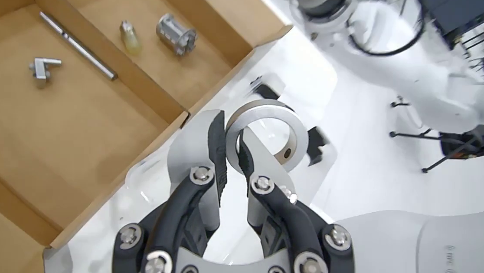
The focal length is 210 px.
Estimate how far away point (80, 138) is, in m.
0.282
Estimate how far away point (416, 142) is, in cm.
225.1
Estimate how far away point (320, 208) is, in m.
1.334
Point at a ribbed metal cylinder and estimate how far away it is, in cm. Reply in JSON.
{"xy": [175, 33], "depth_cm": 36.6}
